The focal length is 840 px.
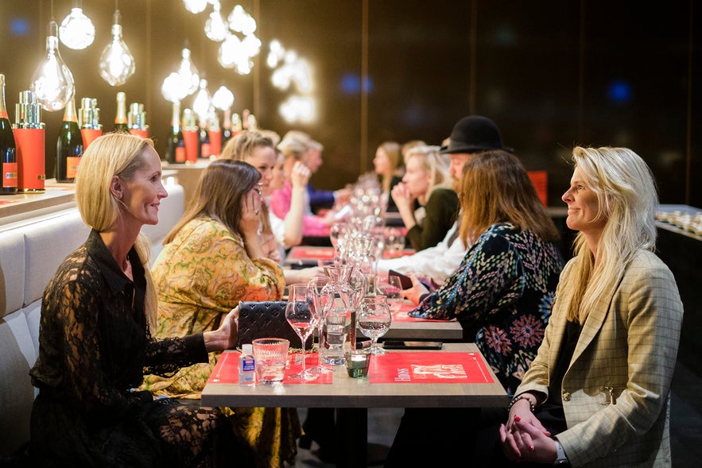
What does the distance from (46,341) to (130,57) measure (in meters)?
2.17

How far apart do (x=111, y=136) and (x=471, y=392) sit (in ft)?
4.02

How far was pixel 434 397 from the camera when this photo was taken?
6.99 feet

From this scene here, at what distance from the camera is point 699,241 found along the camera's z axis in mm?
5246

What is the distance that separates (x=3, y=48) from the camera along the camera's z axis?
3.67 metres

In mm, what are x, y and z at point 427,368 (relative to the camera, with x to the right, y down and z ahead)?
(219, 386, 2422)

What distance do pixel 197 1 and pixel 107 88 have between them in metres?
0.80

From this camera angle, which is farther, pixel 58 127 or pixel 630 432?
pixel 58 127

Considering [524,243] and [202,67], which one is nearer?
[524,243]

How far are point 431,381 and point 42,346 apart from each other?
1023mm

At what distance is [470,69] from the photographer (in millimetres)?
10219

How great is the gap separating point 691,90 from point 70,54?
25.3 ft

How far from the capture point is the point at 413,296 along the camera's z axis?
3467mm

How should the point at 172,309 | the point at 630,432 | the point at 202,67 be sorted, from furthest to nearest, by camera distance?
the point at 202,67
the point at 172,309
the point at 630,432

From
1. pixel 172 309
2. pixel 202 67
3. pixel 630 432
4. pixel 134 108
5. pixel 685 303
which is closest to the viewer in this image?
pixel 630 432

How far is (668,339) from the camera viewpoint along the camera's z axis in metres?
2.13

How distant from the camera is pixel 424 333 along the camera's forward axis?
2975 mm

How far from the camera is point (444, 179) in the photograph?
6070 millimetres

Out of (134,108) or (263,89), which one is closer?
(134,108)

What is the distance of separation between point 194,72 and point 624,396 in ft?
11.7

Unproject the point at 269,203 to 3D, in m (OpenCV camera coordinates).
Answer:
(-0.51, -0.19, 5.20)

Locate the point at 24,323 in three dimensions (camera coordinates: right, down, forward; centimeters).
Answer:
(-101, 28, 262)

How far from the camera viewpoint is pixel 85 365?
6.98 feet
